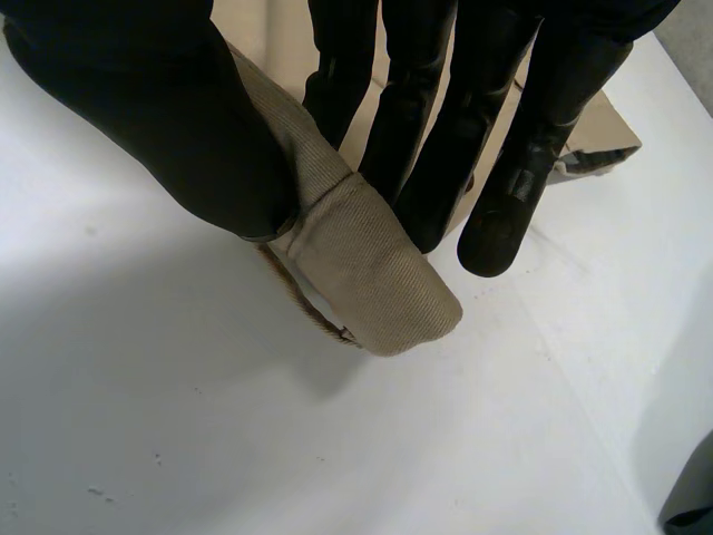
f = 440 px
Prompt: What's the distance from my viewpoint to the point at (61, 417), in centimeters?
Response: 12.2

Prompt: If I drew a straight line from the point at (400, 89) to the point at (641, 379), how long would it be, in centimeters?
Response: 23.5

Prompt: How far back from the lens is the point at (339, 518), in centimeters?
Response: 14.6

